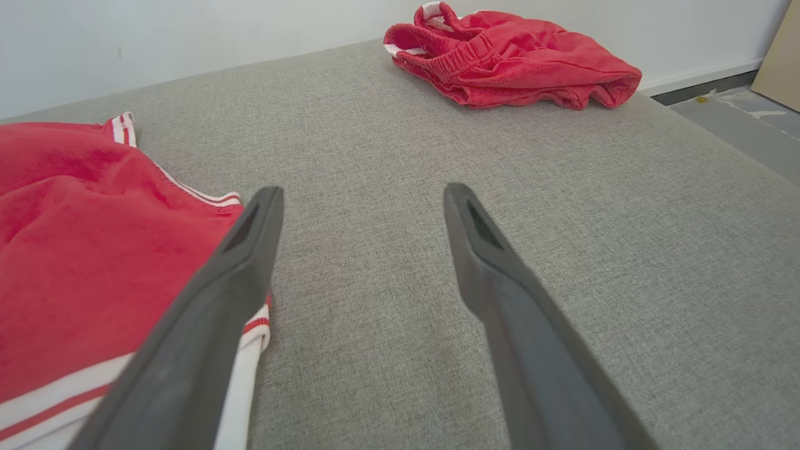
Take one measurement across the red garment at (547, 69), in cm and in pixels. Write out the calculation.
Physical size ≈ 20.6 cm
Opposite edges: (384, 43), (637, 84)
Size in the image = √((637 - 384)² + (84 - 43)²) = 256 px
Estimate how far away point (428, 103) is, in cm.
32.0
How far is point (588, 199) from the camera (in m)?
0.232
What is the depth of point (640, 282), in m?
0.190
